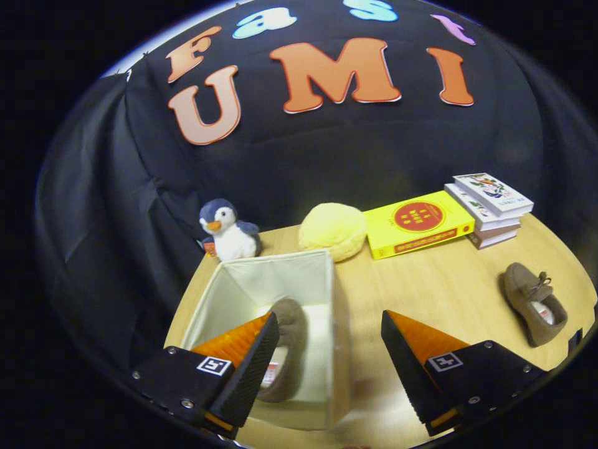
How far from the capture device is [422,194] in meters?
0.647

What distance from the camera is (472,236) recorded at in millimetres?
374

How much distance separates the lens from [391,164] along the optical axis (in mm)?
608

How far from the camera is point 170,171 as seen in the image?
2.390 feet

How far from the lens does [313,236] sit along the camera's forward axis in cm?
44.0

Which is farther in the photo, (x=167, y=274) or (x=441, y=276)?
(x=167, y=274)

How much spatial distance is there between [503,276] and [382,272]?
0.964ft

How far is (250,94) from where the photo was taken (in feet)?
1.688

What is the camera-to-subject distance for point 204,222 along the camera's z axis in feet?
1.641

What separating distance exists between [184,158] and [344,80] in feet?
2.213

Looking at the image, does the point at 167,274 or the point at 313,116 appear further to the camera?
the point at 167,274

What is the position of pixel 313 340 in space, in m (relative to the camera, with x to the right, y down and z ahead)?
(0.017, 0.236, 0.310)

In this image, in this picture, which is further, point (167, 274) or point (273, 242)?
point (167, 274)

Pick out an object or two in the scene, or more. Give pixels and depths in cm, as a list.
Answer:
- open storage box [265,274]: 34.0 cm

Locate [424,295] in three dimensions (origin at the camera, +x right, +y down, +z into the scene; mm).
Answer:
(239, 158, 320)

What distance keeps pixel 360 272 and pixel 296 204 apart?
16.03 inches

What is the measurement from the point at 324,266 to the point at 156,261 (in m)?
0.820

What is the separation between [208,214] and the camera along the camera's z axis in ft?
1.615
